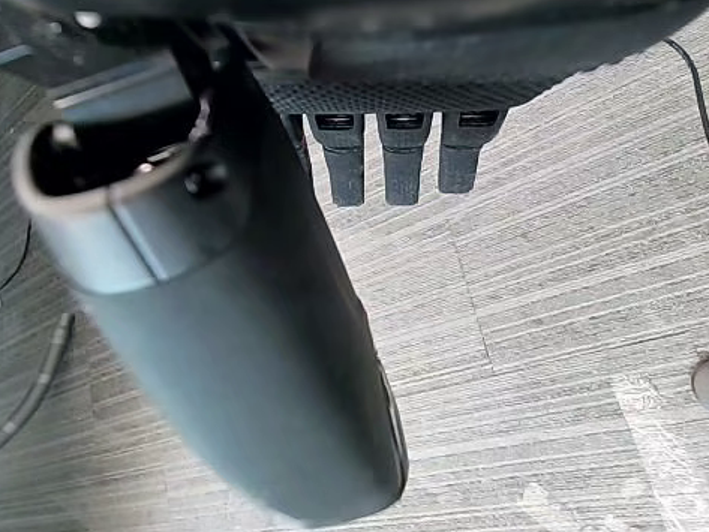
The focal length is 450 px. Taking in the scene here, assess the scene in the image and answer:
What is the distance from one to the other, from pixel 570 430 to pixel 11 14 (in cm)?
67.4

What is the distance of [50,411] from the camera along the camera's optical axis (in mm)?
1253

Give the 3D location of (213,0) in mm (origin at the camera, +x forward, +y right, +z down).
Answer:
(49, -15, -29)

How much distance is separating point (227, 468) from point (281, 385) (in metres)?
0.019

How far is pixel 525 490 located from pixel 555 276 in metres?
0.295

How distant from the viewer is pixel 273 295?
0.066m

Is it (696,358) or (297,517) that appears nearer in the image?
(297,517)

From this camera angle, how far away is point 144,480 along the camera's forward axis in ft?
3.373

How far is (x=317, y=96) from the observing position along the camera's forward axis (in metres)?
0.085

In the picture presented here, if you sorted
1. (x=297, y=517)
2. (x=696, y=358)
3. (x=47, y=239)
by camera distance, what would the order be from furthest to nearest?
1. (x=696, y=358)
2. (x=297, y=517)
3. (x=47, y=239)

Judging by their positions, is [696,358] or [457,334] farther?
[457,334]

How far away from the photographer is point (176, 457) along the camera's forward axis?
3.232 ft

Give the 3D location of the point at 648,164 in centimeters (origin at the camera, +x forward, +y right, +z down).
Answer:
(55.1, 37.4, -12.9)

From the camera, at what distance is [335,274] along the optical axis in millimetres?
76

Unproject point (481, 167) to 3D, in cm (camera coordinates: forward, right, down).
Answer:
(67.4, 19.4, -15.0)

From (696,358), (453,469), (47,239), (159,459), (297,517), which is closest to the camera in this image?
(47,239)

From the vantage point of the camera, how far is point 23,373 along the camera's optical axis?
52.53 inches

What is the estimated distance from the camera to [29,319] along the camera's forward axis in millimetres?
1353

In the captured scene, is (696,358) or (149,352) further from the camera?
(696,358)

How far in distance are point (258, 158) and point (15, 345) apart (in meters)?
1.645

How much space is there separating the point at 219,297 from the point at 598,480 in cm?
66.3

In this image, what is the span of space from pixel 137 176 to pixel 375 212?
0.726 meters

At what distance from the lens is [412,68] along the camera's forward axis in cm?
6.1
